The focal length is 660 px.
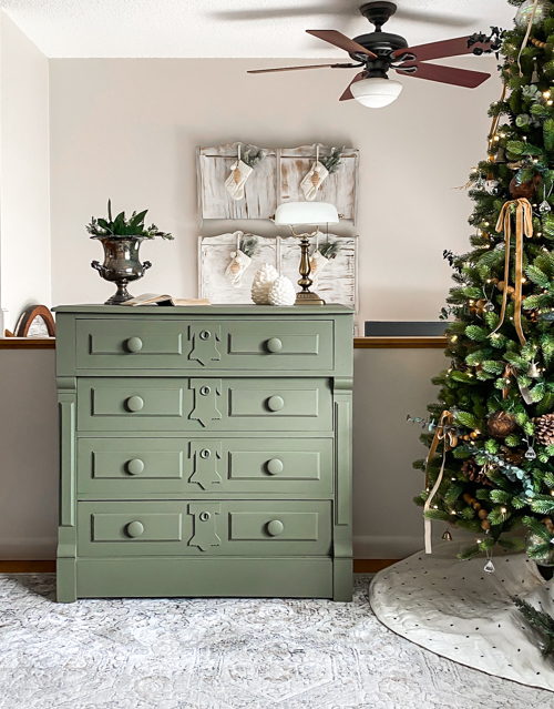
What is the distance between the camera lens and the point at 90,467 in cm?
227

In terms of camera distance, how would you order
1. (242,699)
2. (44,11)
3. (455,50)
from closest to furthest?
(242,699)
(455,50)
(44,11)

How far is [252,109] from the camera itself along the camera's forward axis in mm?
4777

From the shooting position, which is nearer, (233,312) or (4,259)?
(233,312)

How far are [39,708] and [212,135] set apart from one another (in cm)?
399

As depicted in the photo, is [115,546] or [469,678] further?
[115,546]

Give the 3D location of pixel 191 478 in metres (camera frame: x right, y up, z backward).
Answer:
(-0.30, -0.43, -2.28)

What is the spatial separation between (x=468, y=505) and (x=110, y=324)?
1.30 metres

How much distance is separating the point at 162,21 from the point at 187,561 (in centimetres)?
326

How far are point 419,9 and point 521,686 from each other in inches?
140

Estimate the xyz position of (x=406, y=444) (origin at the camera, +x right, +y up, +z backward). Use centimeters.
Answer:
(53, -37, -270)

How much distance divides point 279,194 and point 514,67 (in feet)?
9.61

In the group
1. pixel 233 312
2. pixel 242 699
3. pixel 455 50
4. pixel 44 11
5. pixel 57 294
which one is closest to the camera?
pixel 242 699

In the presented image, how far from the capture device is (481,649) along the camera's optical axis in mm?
1885

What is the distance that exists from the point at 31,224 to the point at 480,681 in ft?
12.3

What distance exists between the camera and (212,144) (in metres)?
4.79

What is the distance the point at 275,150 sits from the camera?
479 cm

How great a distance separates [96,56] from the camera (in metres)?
4.66

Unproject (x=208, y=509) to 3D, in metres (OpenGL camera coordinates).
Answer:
(-0.24, -0.54, -2.28)

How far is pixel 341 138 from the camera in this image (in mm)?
4805

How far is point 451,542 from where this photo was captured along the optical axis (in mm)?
2629

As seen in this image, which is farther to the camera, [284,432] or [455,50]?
[455,50]

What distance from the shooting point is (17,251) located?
4.02 m
